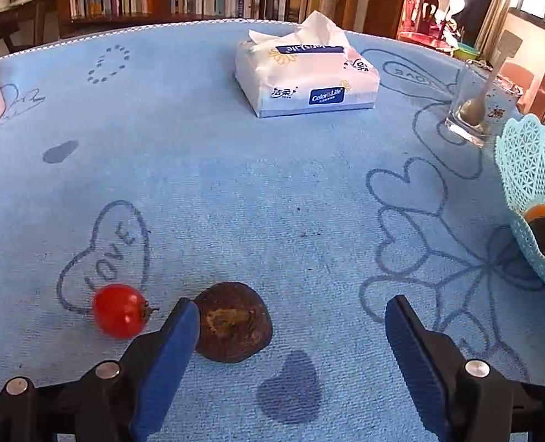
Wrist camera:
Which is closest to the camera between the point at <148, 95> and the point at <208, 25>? the point at <148, 95>
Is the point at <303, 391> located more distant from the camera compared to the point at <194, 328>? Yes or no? yes
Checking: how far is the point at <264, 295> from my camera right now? 17.9 centimetres
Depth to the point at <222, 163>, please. 24.5 centimetres
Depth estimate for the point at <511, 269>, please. 19.8 centimetres
